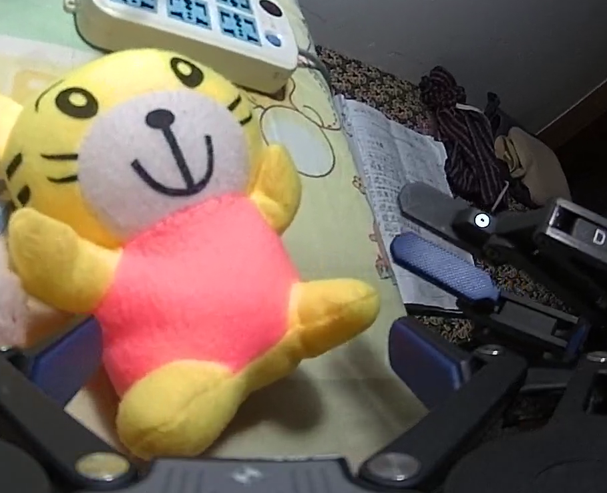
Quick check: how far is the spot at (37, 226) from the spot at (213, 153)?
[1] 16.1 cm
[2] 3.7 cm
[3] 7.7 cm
3

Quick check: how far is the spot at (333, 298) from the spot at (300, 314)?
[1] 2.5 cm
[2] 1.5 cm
2

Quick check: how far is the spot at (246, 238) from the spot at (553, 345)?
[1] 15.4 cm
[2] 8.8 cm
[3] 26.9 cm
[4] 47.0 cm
1

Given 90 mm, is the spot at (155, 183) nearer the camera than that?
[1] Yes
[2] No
2

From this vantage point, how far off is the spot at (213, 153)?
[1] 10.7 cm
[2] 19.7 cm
2

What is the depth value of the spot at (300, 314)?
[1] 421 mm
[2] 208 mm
2

